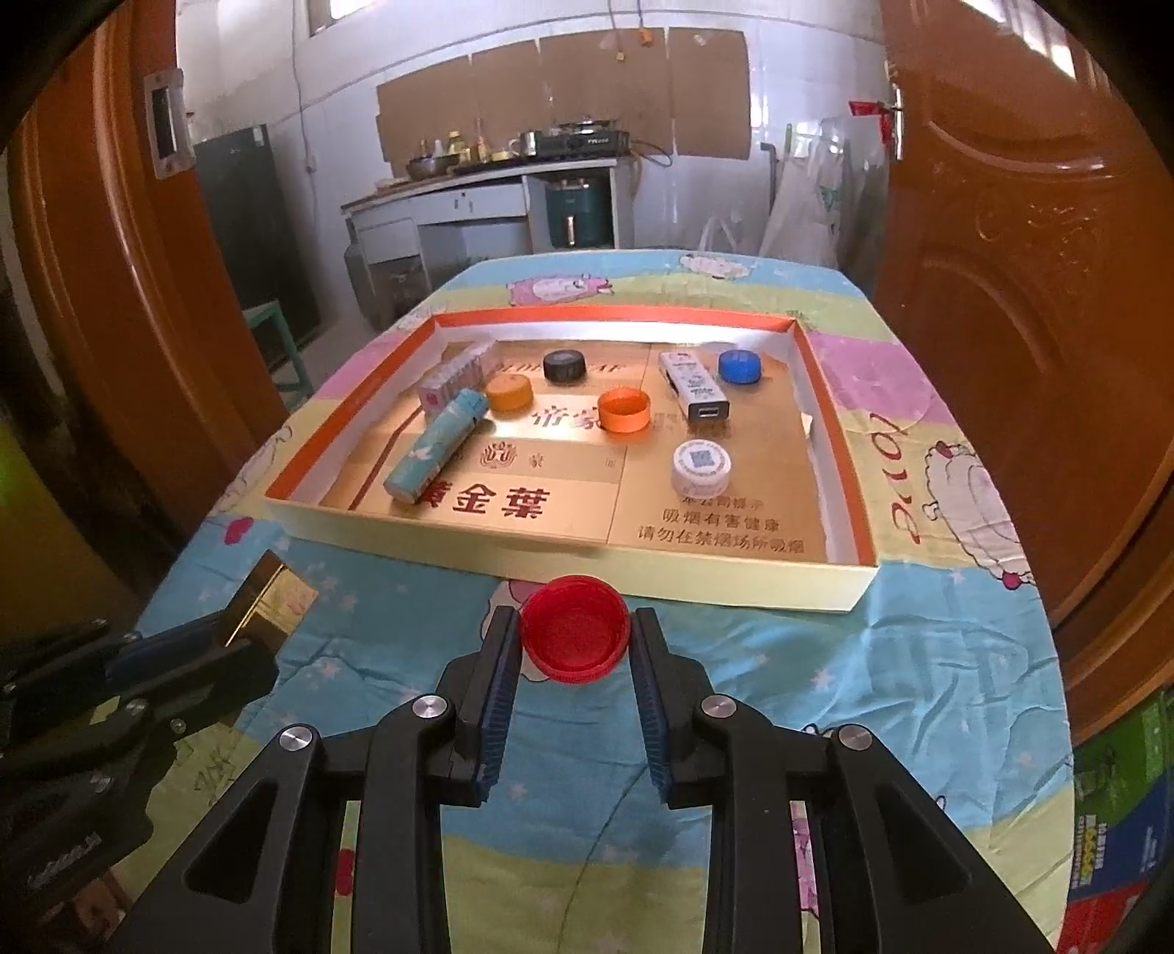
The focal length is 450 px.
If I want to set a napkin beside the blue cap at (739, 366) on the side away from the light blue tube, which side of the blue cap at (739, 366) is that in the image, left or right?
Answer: Right
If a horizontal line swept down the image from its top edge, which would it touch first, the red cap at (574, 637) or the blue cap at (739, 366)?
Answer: The blue cap
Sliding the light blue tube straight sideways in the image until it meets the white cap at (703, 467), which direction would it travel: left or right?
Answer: Right
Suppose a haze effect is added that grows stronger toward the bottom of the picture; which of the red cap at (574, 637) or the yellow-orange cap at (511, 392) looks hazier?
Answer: The red cap
